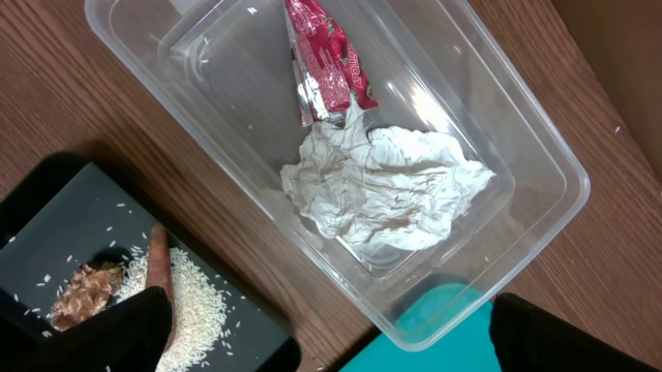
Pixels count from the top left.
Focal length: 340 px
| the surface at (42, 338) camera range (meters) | 0.305 |
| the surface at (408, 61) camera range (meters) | 0.315 |
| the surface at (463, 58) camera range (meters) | 0.315 |
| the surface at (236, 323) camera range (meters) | 0.326 |
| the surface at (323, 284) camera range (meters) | 0.337 |
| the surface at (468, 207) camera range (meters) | 0.332 |
